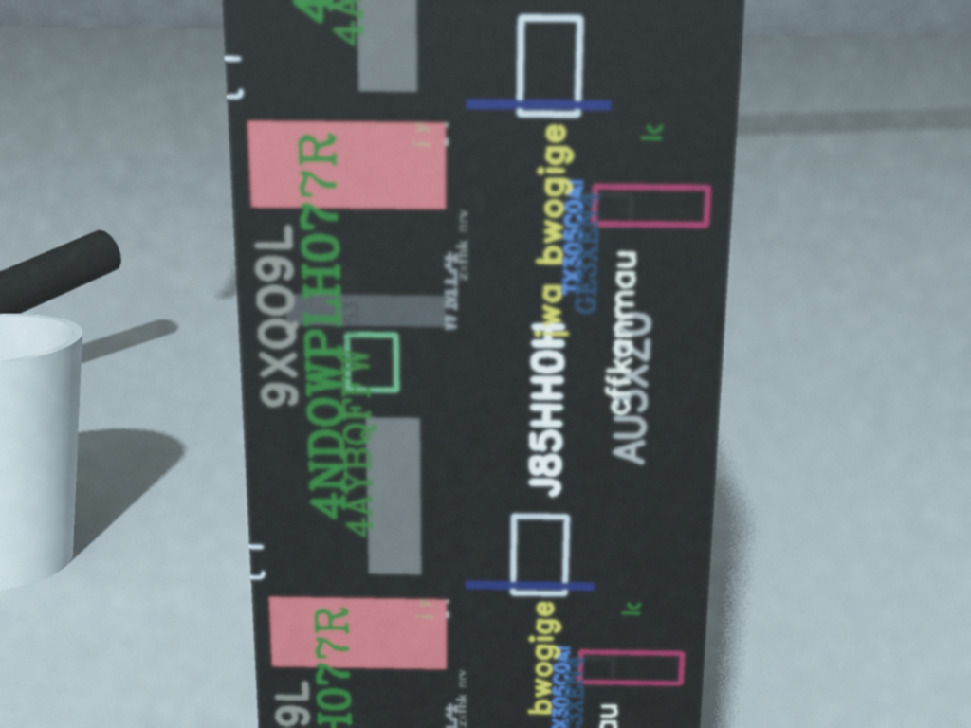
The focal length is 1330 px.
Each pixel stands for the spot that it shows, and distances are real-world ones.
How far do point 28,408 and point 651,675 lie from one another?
0.32 meters

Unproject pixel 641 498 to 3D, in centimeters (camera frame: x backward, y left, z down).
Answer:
(-15.5, -1.8, 1.6)

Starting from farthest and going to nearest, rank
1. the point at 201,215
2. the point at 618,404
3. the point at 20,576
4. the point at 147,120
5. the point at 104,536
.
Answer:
the point at 147,120 → the point at 201,215 → the point at 104,536 → the point at 20,576 → the point at 618,404

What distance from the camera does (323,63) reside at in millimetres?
142

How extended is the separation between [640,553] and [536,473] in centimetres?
1.6

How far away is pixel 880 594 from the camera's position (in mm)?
450

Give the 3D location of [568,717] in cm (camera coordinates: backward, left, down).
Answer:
(-16.4, -1.0, 4.4)

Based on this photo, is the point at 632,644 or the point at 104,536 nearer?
the point at 632,644

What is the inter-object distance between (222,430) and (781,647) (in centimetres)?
28.8

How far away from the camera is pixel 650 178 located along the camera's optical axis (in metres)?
0.14

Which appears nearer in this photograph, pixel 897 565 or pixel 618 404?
pixel 618 404

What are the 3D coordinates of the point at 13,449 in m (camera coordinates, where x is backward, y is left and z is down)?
(-0.432, 0.154, 0.028)

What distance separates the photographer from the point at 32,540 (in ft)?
1.47

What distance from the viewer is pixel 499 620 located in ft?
0.53

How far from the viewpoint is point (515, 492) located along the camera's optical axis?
0.16 metres

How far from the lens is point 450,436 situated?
0.504 feet

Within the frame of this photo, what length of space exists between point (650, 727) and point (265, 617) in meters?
0.05

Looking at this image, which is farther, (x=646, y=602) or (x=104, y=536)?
(x=104, y=536)

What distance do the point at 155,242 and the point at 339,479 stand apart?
88.0 centimetres

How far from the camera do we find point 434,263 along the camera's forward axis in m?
0.15

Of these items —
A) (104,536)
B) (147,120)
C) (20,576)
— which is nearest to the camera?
(20,576)

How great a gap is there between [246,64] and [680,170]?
1.89 inches

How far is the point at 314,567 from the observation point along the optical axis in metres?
0.16
